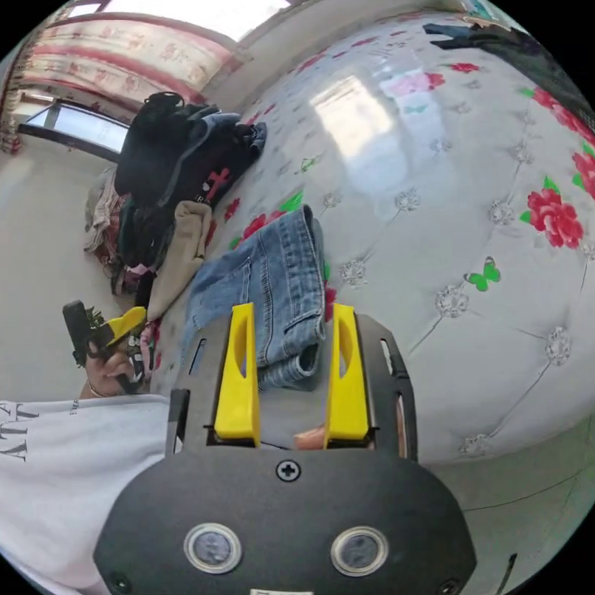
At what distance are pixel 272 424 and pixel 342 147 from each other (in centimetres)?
53.6

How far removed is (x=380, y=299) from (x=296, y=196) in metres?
0.306

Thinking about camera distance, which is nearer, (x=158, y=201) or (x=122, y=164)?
(x=122, y=164)

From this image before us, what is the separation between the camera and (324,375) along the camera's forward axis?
24.4 cm

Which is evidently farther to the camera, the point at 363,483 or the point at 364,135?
the point at 364,135

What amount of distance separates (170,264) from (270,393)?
2.736 feet

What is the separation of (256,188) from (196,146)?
10.83 inches

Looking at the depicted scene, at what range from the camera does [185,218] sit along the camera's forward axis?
0.738m

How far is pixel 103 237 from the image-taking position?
1.178 meters

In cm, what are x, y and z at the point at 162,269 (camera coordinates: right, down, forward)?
(-71.3, -15.6, 95.6)

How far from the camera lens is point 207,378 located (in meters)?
0.070

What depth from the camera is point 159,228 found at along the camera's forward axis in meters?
0.871

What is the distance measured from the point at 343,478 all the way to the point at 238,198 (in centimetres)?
75.5

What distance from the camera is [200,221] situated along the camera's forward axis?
2.476ft

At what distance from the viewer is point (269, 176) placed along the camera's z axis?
0.545 m

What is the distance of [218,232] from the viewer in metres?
0.678

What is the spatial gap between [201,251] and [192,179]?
0.288 m

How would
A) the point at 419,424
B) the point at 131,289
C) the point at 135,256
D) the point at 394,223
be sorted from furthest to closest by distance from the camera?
the point at 131,289 → the point at 135,256 → the point at 394,223 → the point at 419,424

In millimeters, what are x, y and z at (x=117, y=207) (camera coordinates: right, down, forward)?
(-1309, -691, 1086)

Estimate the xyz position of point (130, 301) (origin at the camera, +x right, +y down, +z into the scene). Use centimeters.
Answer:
(-150.2, 1.7, 149.3)

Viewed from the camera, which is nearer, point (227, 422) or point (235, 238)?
point (227, 422)

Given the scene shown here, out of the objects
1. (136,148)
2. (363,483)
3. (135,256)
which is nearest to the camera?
(363,483)

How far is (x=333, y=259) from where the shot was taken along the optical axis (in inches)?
11.99
